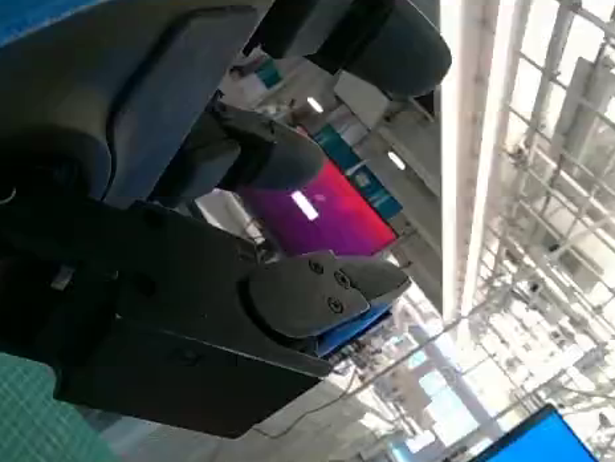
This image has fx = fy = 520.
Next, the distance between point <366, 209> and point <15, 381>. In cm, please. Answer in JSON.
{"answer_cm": 156.6}
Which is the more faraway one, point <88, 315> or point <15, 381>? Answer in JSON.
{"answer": "point <15, 381>"}
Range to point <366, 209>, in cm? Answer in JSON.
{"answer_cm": 187.6}
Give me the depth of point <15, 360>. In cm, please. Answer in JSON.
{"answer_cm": 40.2}
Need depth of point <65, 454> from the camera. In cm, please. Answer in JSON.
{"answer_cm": 38.9}
